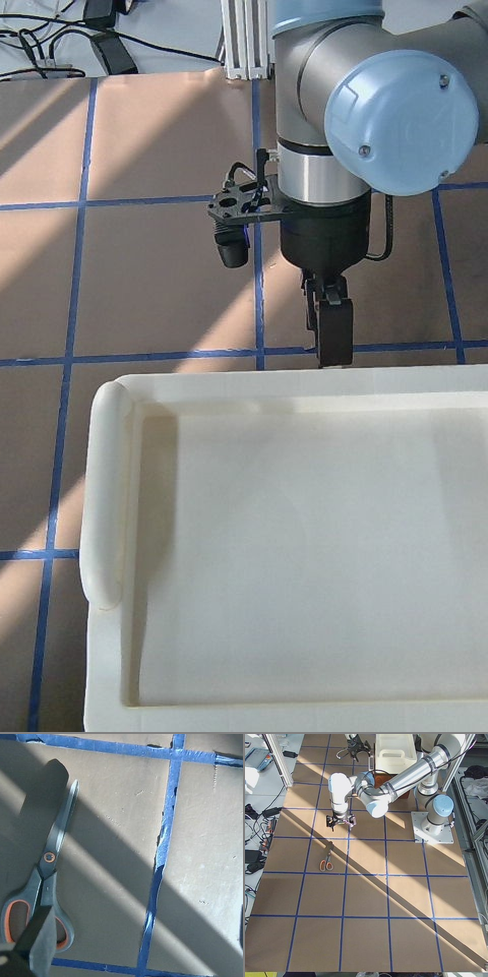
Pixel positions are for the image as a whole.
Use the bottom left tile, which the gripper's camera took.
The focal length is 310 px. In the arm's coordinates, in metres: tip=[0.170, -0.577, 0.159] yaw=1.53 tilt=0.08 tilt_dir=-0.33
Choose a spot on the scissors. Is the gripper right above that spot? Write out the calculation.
Scissors: at (48, 876)
Spot straight below the gripper: (143, 833)
Offset right in the picture ≈ -0.094 m
Offset up in the picture ≈ -0.040 m
Picture right, in the arm's axes = (cos(yaw), sin(yaw)) = (cos(1.53), sin(1.53)) = (0.041, 0.999)
Picture up, in the arm's axes = (-sin(yaw), cos(yaw)) = (-0.999, 0.041)
Move = offset right × picture right + offset up × picture up = -0.094 × (0.041, 0.999) + (-0.040) × (-0.999, 0.041) = (0.036, -0.096) m
Target = tip + move = (0.170, -0.577) + (0.036, -0.096) = (0.206, -0.673) m
Distance to move = √(0.036² + (-0.096)²) = 0.103 m
Lined up (within 0.02 m)? 0.103 ≥ 0.02, so no
